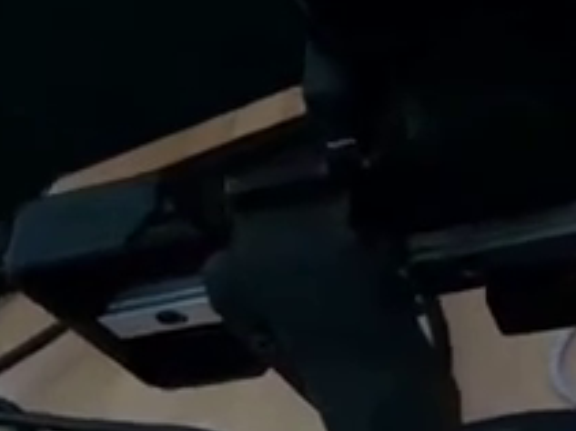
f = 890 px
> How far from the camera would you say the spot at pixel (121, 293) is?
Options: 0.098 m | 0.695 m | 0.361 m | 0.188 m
0.188 m
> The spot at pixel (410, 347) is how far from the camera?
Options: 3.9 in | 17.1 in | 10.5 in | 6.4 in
6.4 in
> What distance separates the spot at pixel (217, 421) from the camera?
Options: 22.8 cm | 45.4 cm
45.4 cm
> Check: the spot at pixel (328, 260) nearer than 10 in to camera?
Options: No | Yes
Yes
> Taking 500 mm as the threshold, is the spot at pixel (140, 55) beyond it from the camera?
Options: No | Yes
Yes
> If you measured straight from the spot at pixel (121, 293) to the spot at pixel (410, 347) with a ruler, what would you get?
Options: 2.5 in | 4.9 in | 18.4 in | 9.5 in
2.5 in
